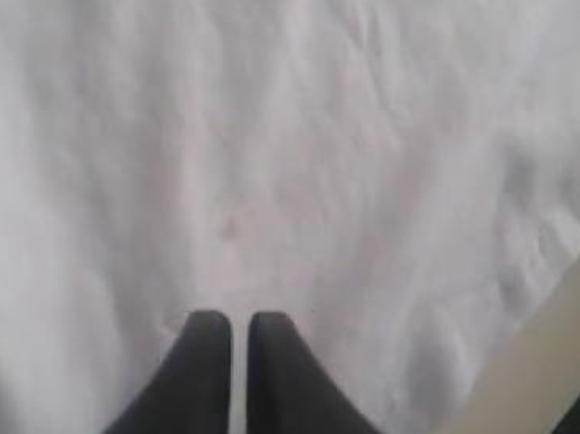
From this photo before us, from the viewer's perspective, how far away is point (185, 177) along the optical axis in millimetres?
148

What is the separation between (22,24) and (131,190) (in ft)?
0.12

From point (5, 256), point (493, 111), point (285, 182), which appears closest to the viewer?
point (5, 256)

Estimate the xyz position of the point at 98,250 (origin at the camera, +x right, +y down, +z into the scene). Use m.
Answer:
(-0.035, 0.006, 0.140)

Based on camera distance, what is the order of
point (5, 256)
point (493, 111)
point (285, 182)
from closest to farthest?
point (5, 256), point (285, 182), point (493, 111)

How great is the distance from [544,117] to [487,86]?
33mm

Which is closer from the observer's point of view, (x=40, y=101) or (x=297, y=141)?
(x=40, y=101)

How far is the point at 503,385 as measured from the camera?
0.844ft

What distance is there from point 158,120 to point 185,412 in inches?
2.60

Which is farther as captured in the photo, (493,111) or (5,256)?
(493,111)

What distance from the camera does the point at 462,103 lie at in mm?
208

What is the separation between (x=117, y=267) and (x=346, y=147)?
64 mm

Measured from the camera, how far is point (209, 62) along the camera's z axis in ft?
0.48

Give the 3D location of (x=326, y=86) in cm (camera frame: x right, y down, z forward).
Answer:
(0.8, -2.9, 17.2)

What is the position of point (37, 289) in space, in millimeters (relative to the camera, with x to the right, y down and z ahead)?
(-43, 12, 132)

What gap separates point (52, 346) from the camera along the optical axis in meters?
0.14

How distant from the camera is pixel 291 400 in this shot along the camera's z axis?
0.306ft

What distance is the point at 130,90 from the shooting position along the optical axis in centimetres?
13.7

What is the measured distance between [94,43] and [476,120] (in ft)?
0.39

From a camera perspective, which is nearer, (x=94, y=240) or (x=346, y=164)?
(x=94, y=240)

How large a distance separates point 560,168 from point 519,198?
0.075ft

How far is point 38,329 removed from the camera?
0.438 feet

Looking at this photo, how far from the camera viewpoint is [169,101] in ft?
0.47
